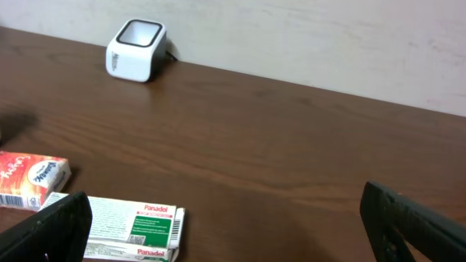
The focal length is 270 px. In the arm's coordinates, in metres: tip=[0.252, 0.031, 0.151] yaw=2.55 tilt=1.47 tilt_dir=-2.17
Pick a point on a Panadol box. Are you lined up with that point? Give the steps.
Panadol box: at (127, 221)
Where the gripper would land if it went straight down: below the picture
Error right in the picture ≈ -0.068 m
Error up in the picture ≈ 0.092 m
Picture right, in the arm's axes = (cos(yaw), sin(yaw)) = (cos(2.55), sin(2.55)) = (-0.830, 0.558)
Picture up, in the arm's axes = (-sin(yaw), cos(yaw)) = (-0.558, -0.830)
Move = error right × picture right + error up × picture up = -0.068 × (-0.830, 0.558) + 0.092 × (-0.558, -0.830) = (0.005, -0.114) m
Goal = tip + move = (0.252, 0.031) + (0.005, -0.114) = (0.257, -0.083) m
Length of the move = √(0.005² + (-0.114)²) = 0.114 m
Lined up (within 0.02 m)? 0.114 ≥ 0.02, so no
